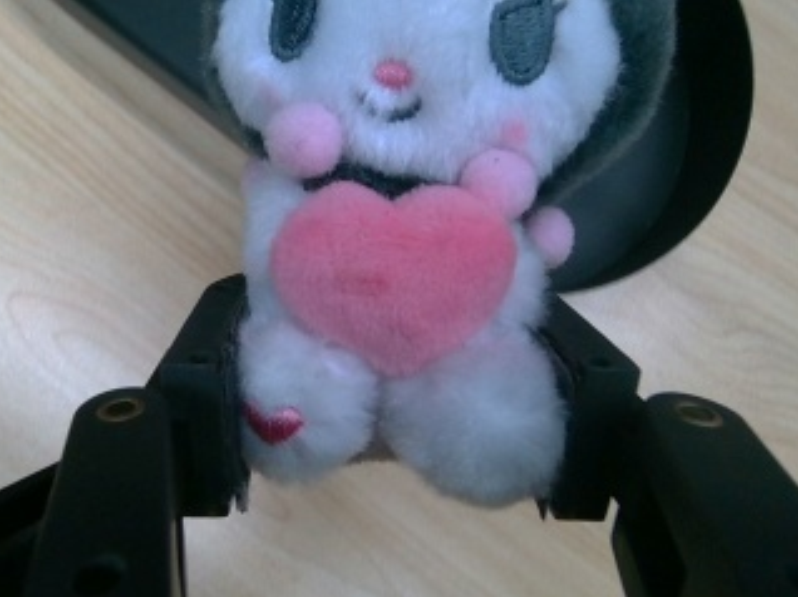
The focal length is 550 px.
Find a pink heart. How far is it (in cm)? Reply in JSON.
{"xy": [392, 269], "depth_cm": 6.9}
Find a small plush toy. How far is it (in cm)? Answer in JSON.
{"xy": [505, 124], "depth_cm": 7.1}
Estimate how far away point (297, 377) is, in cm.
7.5
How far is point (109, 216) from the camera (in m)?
0.195
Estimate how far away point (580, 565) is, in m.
0.199
